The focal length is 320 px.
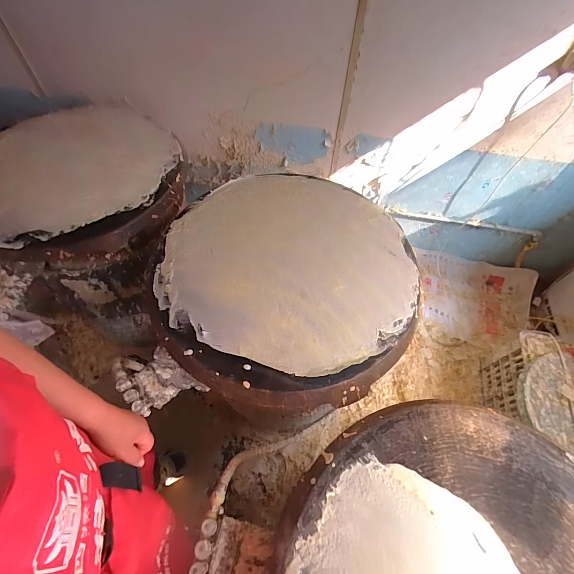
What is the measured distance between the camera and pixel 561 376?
1068 millimetres

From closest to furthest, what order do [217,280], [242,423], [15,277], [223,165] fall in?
[217,280], [15,277], [242,423], [223,165]

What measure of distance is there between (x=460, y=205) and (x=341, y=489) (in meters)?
1.30

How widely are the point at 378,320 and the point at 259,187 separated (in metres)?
0.49

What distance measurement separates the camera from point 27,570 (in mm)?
195

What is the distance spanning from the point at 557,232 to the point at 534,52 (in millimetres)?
848

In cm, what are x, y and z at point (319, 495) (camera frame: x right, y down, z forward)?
(5.3, 34.2, 52.5)

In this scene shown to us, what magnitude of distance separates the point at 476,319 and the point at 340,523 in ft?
4.47

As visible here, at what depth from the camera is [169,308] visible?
2.280 feet

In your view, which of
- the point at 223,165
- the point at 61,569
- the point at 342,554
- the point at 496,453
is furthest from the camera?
the point at 223,165

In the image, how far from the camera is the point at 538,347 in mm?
1155

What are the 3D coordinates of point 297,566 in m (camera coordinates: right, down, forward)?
(0.016, 0.414, 0.476)

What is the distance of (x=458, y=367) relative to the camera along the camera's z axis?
56.77 inches

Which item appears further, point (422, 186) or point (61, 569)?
point (422, 186)

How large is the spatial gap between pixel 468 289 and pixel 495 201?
1.674 feet

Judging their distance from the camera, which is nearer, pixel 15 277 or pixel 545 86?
pixel 15 277

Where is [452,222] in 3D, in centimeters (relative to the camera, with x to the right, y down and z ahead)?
(76.7, -29.9, 148.9)

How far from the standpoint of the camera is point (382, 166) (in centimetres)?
131.7

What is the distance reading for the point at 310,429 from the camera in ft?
4.07

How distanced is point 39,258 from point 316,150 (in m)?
1.01

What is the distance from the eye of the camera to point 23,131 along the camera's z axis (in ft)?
3.13

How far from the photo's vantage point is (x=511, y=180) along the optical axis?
1.24 m

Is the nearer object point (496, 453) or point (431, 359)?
point (496, 453)
